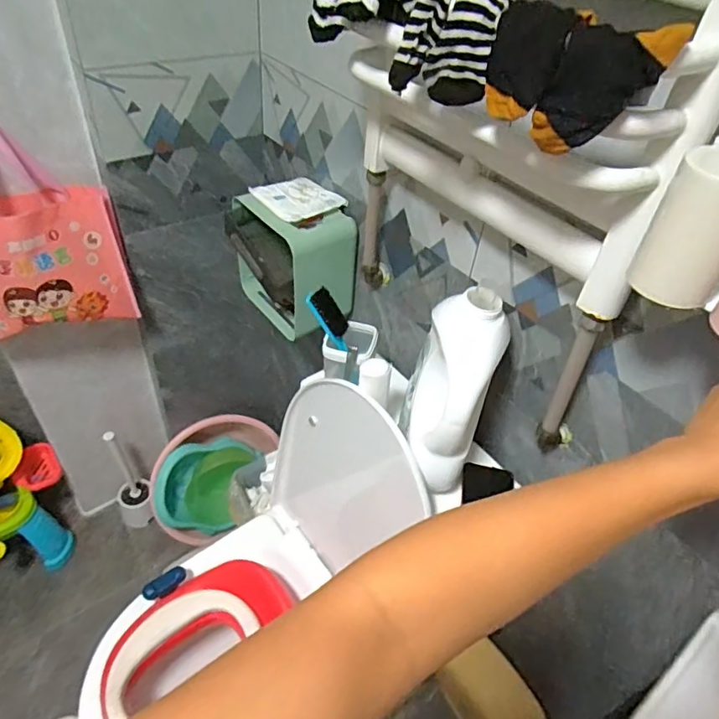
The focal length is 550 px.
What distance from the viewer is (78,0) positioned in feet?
2.548

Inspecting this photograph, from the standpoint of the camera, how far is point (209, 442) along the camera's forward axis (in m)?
1.343

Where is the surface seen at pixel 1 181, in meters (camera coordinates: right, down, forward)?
(-0.562, -0.279, 0.859)

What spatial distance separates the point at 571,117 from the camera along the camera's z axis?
41.3cm

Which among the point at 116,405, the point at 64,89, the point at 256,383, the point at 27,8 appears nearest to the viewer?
the point at 27,8

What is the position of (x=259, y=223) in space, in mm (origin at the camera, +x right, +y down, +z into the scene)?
(-173, -235, 945)

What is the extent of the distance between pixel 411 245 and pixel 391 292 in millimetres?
111

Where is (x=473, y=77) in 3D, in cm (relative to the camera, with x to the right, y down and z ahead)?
(9.7, -24.2, 46.9)

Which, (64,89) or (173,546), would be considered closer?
(64,89)

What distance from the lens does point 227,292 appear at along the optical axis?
3.985 ft

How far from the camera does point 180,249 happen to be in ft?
3.559

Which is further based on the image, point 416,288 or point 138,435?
point 138,435

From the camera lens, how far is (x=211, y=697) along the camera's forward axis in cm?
21.5

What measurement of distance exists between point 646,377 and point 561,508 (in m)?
0.386

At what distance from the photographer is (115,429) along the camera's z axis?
1.301 meters

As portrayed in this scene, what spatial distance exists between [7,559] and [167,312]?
69.5cm

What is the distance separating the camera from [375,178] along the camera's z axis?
787 mm

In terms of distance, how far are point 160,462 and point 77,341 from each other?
34.5 centimetres

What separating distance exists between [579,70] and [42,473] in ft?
4.358

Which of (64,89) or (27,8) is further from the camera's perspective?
(64,89)

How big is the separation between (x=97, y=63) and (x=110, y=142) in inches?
4.49

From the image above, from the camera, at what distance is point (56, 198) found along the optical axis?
93.6cm

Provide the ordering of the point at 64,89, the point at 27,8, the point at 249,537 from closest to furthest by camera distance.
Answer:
the point at 27,8
the point at 64,89
the point at 249,537
